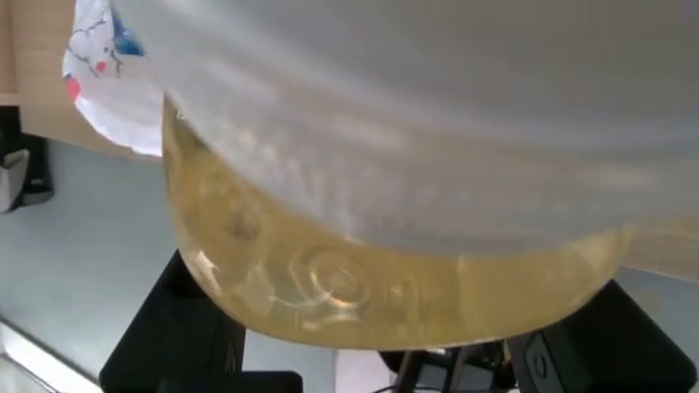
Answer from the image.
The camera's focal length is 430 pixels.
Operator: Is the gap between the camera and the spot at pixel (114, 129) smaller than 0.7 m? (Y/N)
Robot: Y
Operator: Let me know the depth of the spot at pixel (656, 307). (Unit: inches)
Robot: Around 40.5 in.
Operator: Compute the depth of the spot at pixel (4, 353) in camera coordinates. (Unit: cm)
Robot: Maybe 243.3 cm.
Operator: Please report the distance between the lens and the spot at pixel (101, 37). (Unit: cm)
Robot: 39.7 cm.
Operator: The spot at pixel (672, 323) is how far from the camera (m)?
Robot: Estimated at 1.020 m.
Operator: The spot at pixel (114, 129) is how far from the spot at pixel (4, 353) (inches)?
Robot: About 114.8 in, straight-line.
